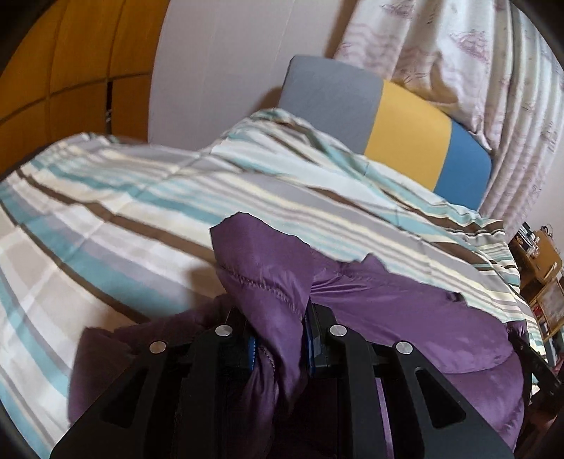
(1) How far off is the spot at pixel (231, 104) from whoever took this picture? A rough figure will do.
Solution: about 103 cm
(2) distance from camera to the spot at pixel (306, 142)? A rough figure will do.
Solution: about 67 cm
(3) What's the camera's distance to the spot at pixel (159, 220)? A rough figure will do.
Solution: about 21 cm
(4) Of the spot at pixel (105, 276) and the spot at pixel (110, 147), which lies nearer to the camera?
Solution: the spot at pixel (105, 276)
